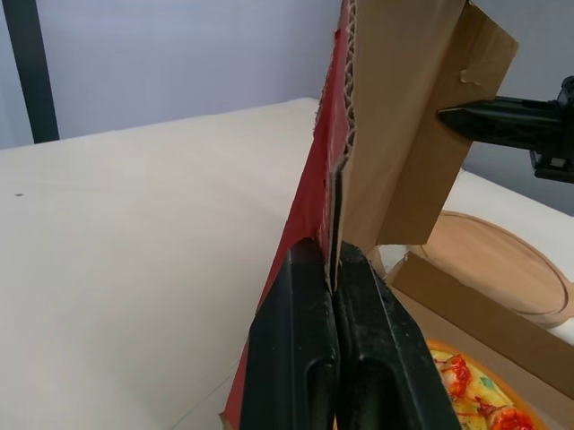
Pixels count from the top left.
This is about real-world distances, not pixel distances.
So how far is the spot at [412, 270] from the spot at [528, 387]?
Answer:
around 13.1 centimetres
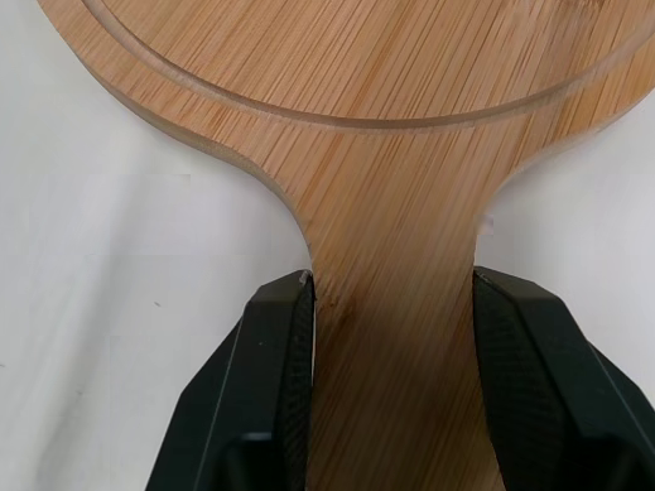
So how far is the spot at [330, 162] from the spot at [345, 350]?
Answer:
around 4.0 centimetres
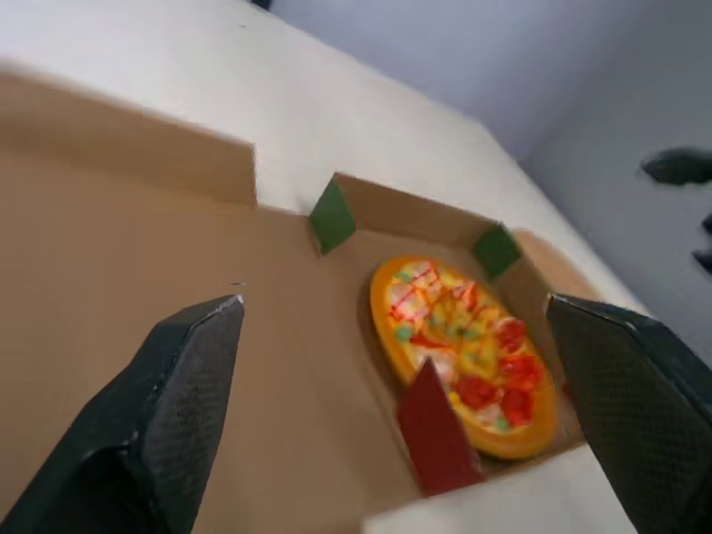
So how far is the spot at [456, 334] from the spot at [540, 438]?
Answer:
around 8.9 centimetres
